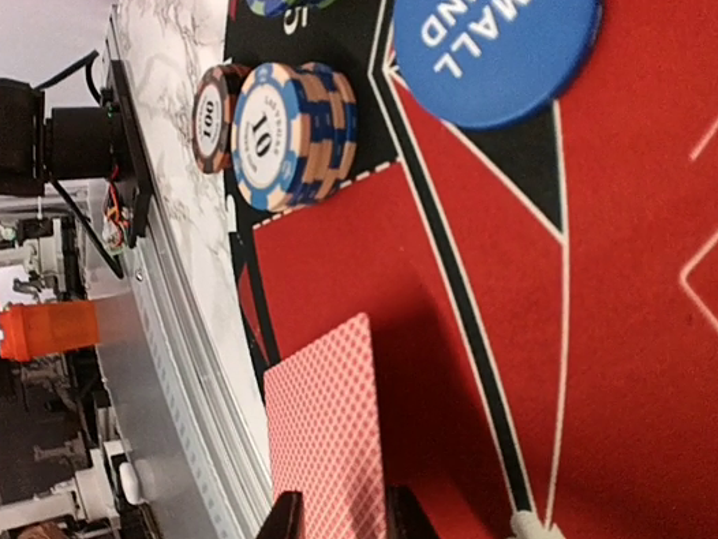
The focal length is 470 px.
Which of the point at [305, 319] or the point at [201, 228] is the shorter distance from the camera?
the point at [305, 319]
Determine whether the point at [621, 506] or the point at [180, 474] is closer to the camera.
the point at [621, 506]
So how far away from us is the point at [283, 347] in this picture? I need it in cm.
about 15.6 centimetres
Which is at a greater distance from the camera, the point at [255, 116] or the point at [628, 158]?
the point at [255, 116]
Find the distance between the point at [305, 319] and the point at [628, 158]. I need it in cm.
about 10.4 centimetres
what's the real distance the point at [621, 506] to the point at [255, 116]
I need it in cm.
about 12.4 centimetres
